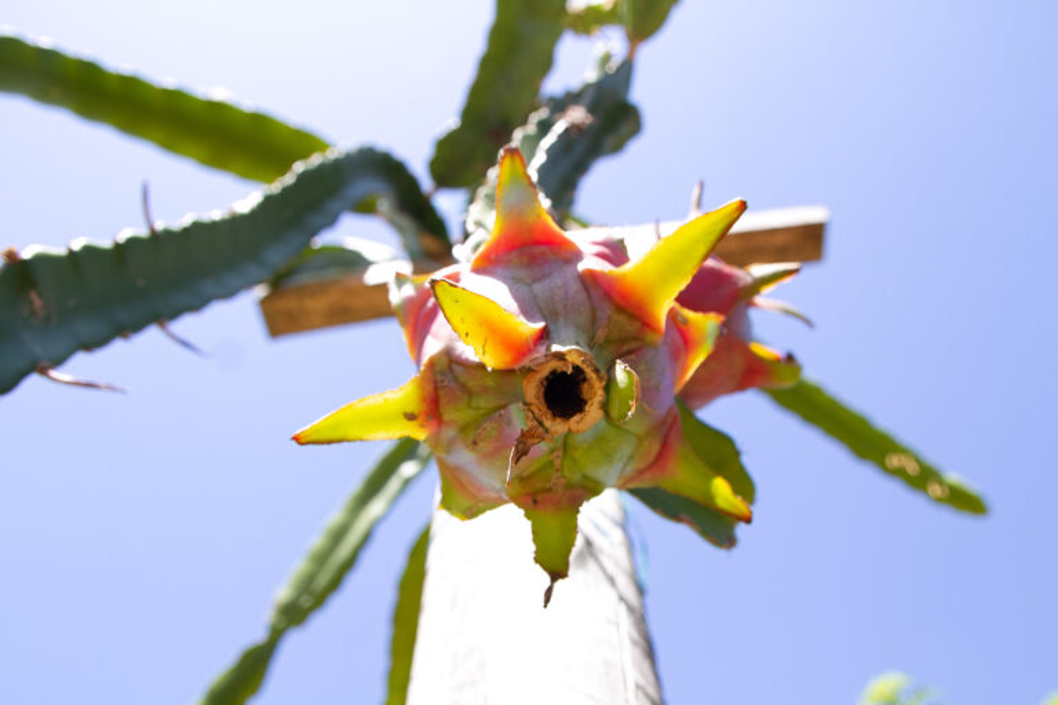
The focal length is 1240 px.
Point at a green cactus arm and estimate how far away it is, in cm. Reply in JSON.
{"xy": [876, 446], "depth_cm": 73.1}
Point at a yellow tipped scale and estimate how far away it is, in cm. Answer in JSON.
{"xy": [667, 266], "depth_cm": 35.8}
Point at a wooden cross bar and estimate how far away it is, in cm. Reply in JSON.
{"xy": [376, 304], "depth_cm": 77.7}
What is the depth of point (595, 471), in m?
0.36
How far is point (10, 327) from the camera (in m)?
0.46
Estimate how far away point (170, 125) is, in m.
0.73
